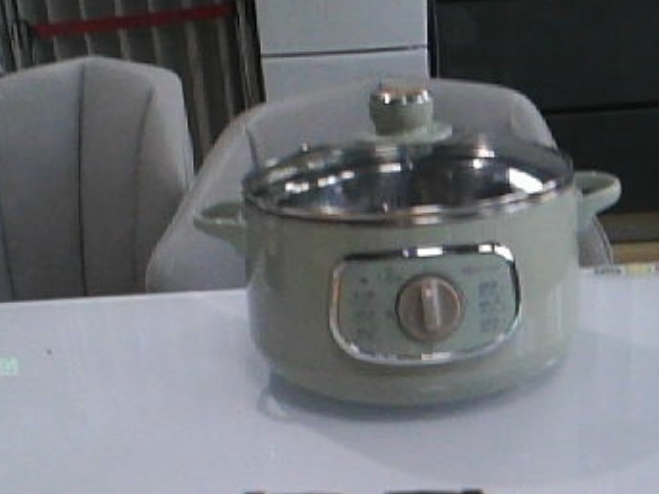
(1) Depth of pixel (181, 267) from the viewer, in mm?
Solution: Roughly 998 mm.
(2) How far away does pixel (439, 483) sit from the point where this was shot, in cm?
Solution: Around 55.8 cm.
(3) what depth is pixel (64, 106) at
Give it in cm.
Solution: 164.9 cm or so.
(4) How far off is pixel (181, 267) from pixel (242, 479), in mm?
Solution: Roughly 447 mm.
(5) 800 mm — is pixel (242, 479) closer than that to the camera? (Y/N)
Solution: Y
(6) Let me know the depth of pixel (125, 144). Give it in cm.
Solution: Approximately 159.6 cm.
